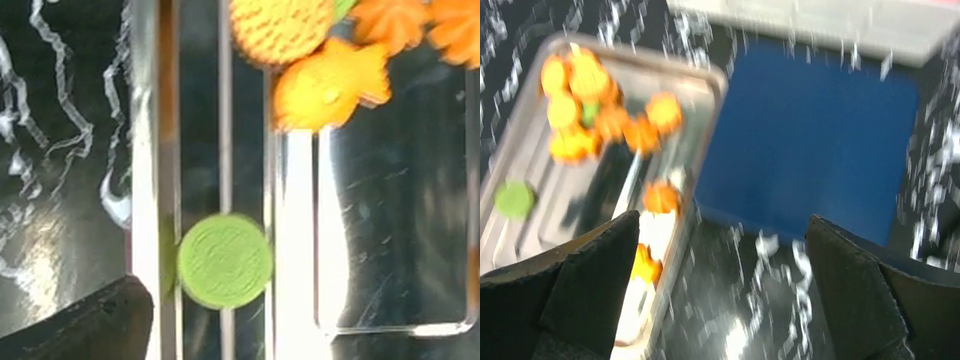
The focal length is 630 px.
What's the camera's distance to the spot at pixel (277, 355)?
I'd say 31.0 centimeters.

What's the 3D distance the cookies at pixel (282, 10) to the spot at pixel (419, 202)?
It's about 11.8 centimeters.

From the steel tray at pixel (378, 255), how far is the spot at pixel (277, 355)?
About 7.2 centimeters, straight-line.

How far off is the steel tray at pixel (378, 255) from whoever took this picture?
Looks like 31.5 centimeters.

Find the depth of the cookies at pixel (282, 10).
That's 29.7 centimeters.

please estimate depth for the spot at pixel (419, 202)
The spot at pixel (419, 202) sits about 31.8 centimeters away.

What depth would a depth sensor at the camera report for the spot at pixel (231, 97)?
Somewhere near 31.1 centimeters.

